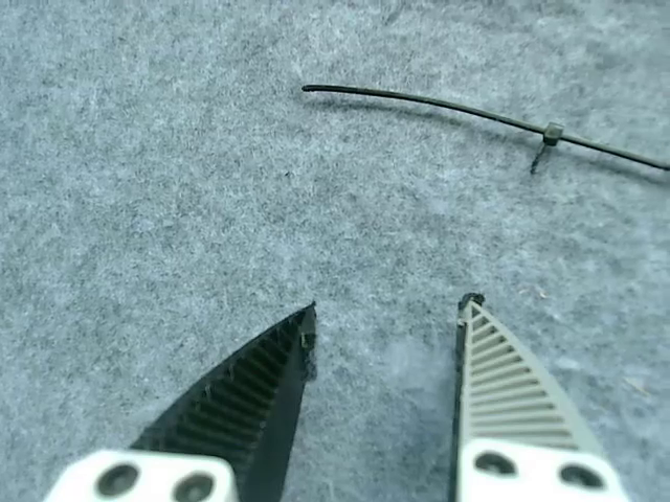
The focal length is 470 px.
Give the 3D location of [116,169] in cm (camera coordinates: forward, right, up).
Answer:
(18.2, -8.4, 3.1)

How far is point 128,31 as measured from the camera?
0.621 ft

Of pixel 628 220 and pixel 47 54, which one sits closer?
pixel 628 220

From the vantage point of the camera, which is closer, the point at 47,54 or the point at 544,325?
the point at 544,325

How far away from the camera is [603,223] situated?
122 mm

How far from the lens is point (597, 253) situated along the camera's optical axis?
0.121m

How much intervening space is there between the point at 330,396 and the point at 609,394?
7.4 cm

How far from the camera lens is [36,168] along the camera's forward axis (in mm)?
197

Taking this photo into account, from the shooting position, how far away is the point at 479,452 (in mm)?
76

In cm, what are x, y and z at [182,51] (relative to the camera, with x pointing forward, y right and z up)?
(17.8, -5.7, 7.5)

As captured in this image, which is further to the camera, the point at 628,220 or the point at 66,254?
the point at 66,254

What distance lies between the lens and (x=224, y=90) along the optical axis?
169 mm

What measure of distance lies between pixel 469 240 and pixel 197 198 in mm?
94

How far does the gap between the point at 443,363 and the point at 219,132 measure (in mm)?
108

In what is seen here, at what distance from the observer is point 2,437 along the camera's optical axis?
18.5cm

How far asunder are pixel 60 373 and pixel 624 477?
185 mm

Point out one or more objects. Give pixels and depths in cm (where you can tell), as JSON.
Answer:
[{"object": "black cable tie", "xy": [461, 111]}, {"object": "fuzzy grey carpet", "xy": [157, 208], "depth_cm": 17.3}]

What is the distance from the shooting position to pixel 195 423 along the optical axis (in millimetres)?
90
